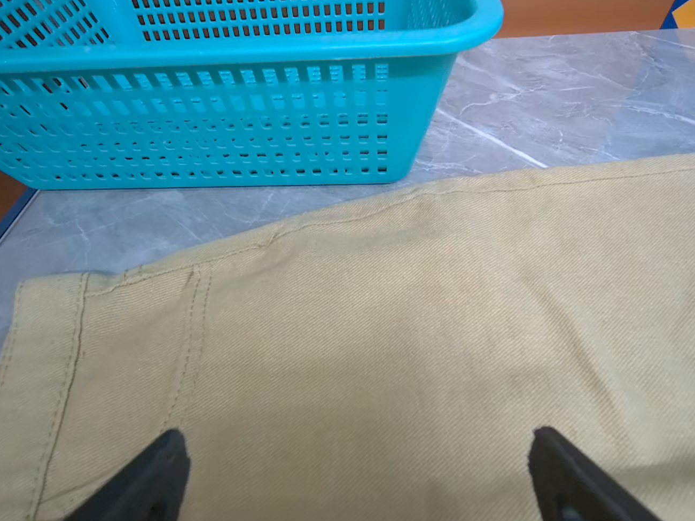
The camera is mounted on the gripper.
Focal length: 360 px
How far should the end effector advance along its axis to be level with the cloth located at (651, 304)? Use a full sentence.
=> The approach depth from the fingertips to the cloth located at (651, 304) is about 90mm.
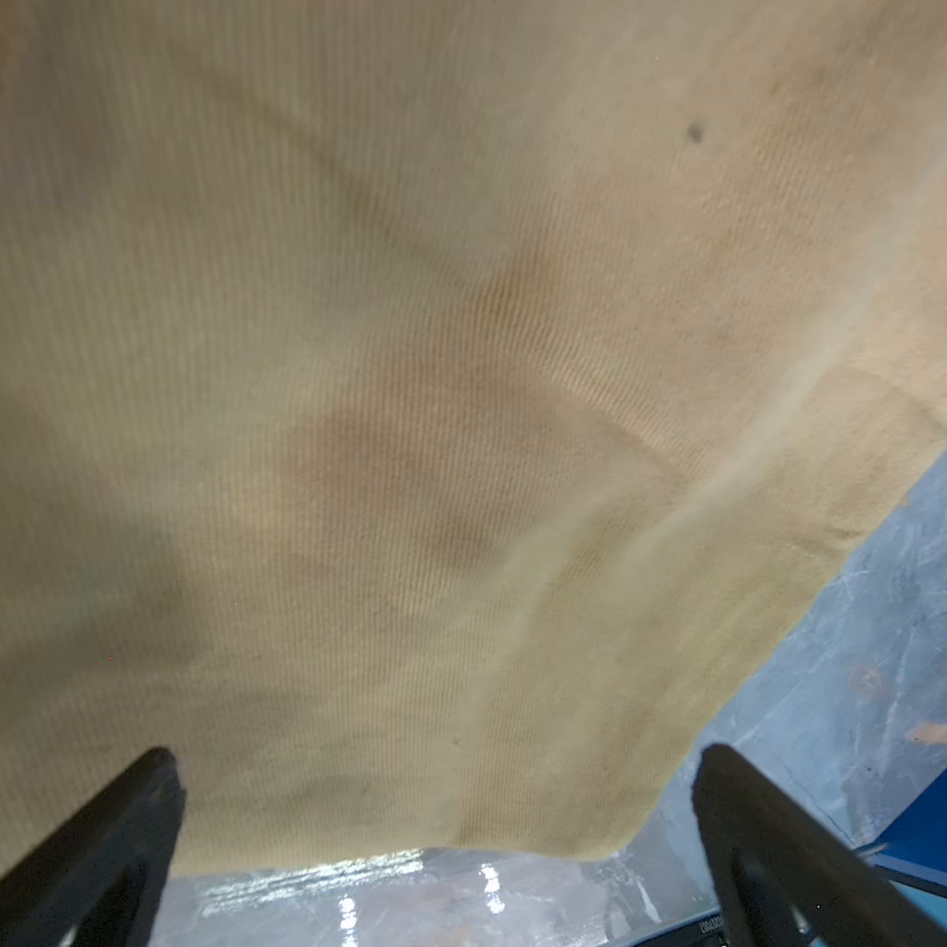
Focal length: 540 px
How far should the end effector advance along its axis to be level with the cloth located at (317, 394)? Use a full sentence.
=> The approach depth from the fingertips to the cloth located at (317, 394) is about 33mm.
